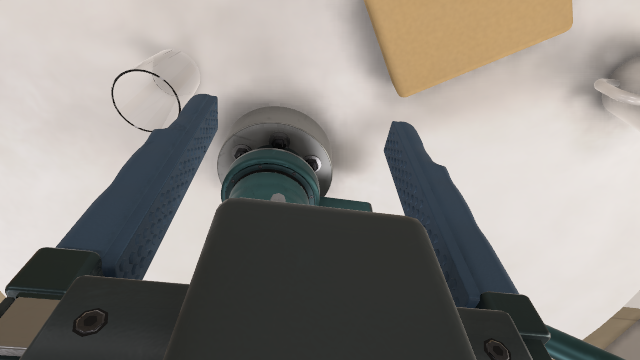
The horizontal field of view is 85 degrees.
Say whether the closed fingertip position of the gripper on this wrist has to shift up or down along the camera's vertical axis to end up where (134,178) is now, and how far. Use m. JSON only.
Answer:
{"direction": "down", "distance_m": 0.026}

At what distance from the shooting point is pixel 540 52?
405 mm

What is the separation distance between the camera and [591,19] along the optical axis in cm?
38.4

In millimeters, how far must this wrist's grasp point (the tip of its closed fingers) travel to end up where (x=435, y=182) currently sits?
70

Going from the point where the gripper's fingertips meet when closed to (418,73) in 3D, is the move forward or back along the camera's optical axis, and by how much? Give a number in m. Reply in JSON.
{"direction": "forward", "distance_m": 0.201}

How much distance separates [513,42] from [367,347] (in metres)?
0.399

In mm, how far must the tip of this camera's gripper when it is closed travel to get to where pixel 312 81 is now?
273

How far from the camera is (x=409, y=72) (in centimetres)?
36.7

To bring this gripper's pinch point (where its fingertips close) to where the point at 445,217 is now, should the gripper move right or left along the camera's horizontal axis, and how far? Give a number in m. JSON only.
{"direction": "right", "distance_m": 0.046}

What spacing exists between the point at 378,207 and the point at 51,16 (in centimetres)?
47.0

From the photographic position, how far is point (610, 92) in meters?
0.372

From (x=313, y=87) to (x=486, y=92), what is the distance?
21.4 cm

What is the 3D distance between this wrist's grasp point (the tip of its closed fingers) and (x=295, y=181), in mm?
214

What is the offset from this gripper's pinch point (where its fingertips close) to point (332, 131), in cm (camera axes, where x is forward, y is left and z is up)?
(29.6, -2.4, 3.8)

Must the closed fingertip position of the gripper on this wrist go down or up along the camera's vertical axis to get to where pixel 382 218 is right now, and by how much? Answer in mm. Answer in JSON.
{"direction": "down", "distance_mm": 32}

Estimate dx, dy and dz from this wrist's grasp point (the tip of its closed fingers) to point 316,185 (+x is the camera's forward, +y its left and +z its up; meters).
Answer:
(0.228, -0.003, -0.033)

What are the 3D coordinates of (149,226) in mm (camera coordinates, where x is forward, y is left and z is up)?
(93, 46, -12)

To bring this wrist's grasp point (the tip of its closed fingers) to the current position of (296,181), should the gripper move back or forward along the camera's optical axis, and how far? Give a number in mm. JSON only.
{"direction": "forward", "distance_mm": 220}

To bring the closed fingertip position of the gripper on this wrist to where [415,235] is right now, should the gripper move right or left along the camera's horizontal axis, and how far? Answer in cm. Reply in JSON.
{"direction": "right", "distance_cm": 2.1}

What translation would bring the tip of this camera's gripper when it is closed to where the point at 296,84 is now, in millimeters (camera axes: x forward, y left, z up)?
(259, 21, 90)
